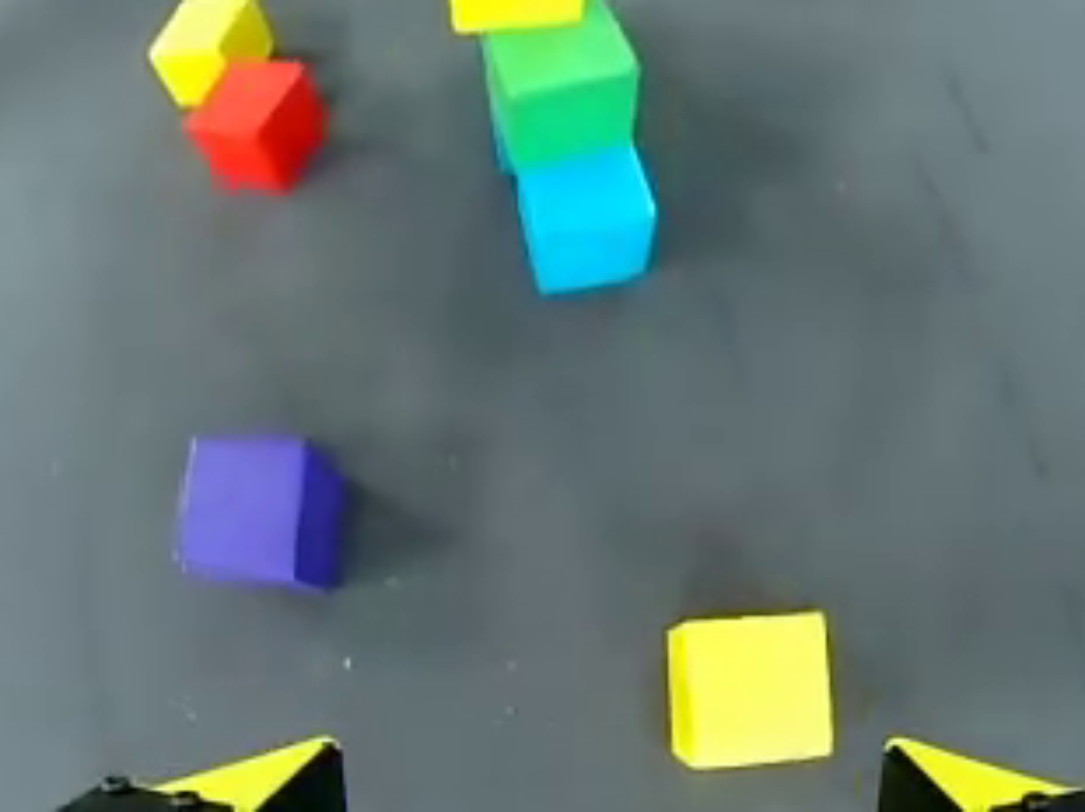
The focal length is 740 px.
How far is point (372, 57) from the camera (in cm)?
21.2
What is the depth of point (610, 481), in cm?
18.3
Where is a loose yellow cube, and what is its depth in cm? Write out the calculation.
Position in the image: (754, 687)
Opposite edges: (744, 618), (754, 765)
Apparent size = √((754 − 744)² + (765 − 618)²) = 147 px
Physical size ≈ 3.0 cm
Distance from the camera = focal length × physical size ÷ apparent size = 740 × 3.0 ÷ 147 = 15.1 cm
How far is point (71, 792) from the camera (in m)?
0.15
